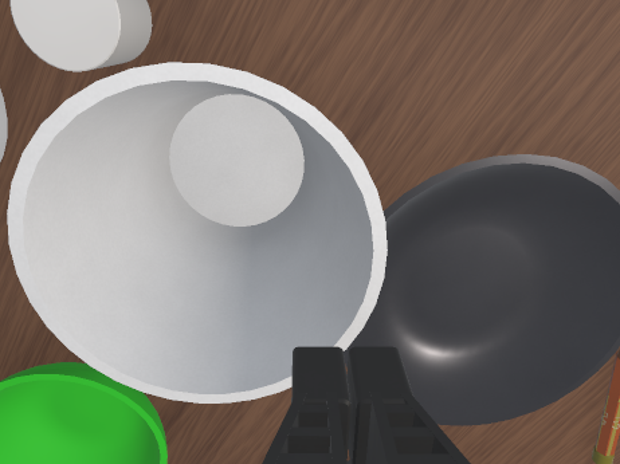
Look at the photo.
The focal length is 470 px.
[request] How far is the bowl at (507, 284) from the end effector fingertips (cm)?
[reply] 12.9 centimetres.
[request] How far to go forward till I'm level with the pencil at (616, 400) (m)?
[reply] 0.096 metres.
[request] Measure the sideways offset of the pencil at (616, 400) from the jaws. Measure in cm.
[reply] 14.2 centimetres right.
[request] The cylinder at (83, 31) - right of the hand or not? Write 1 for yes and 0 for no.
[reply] 0
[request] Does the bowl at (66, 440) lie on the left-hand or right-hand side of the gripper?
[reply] Left.
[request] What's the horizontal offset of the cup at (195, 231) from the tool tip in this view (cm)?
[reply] 4.7 centimetres left.
